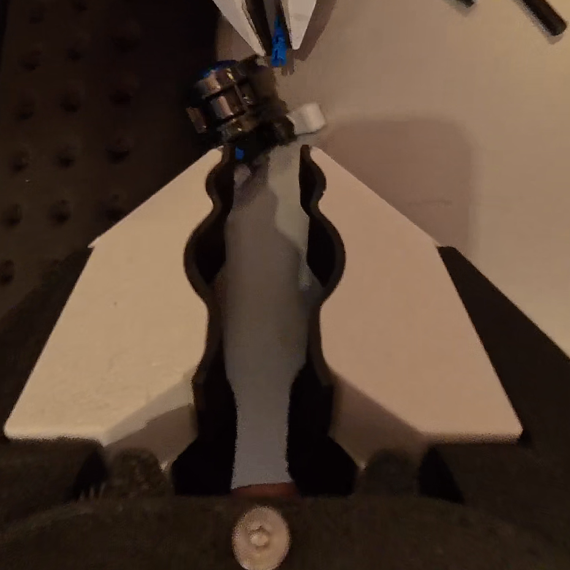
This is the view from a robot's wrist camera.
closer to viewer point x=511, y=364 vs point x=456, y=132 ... point x=511, y=364
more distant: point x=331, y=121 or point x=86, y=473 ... point x=331, y=121
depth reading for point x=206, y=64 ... 6.8 in
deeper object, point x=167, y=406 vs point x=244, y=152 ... point x=244, y=152
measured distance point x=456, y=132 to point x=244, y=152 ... 2.7 in
